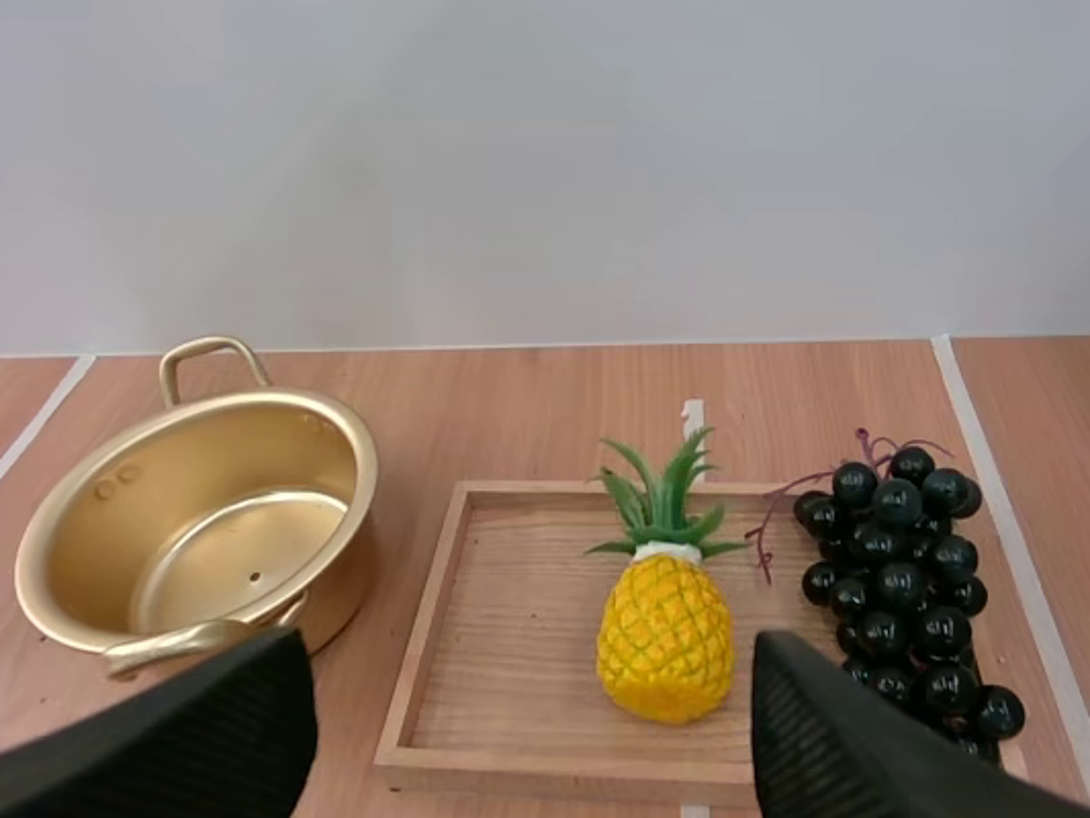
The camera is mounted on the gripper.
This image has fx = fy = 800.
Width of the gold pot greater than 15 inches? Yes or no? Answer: no
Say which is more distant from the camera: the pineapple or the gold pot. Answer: The gold pot.
